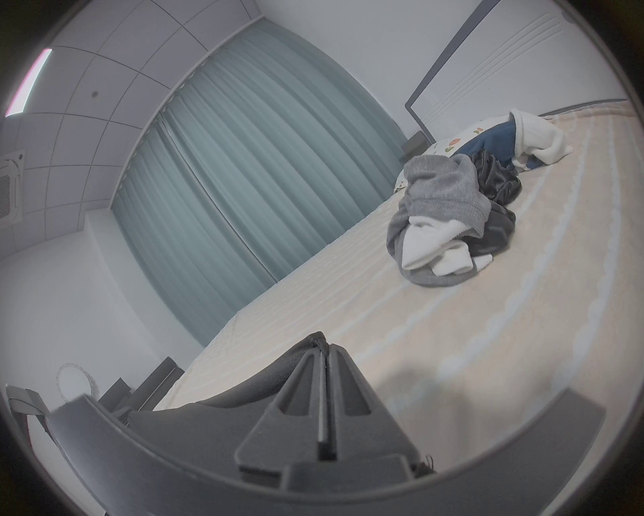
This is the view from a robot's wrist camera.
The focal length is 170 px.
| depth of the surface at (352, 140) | 1271 millimeters |
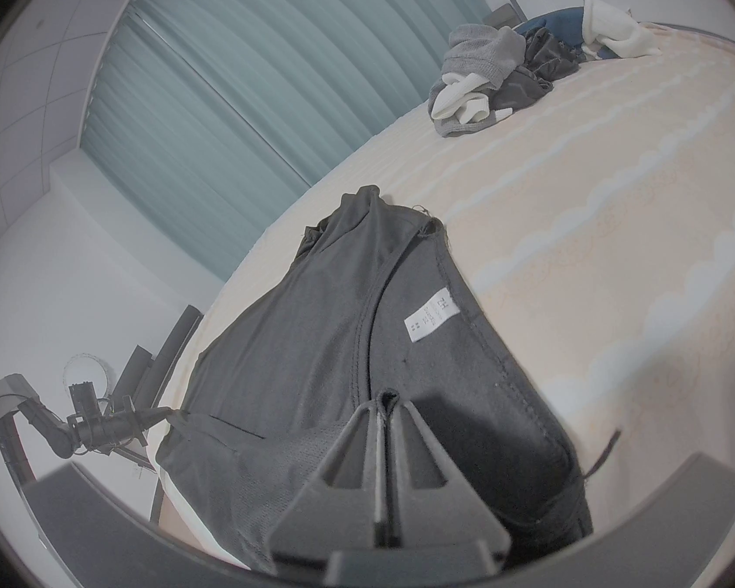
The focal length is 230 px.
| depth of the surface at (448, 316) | 115 millimeters |
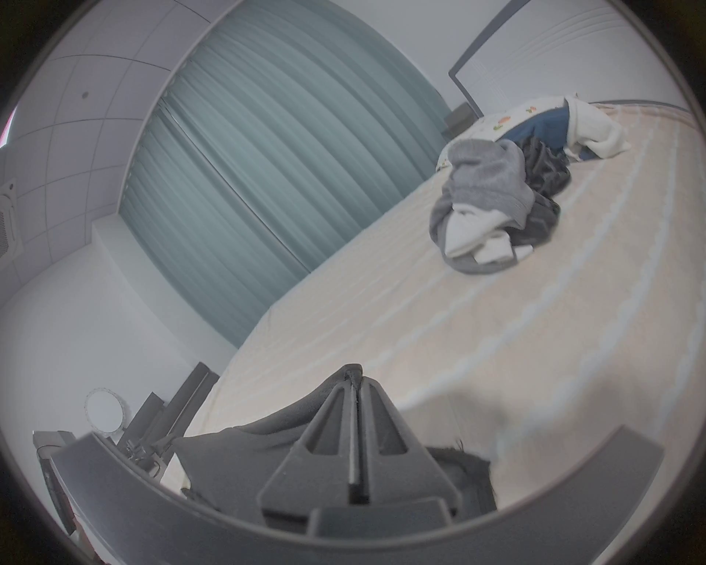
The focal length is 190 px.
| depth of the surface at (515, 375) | 117 millimeters |
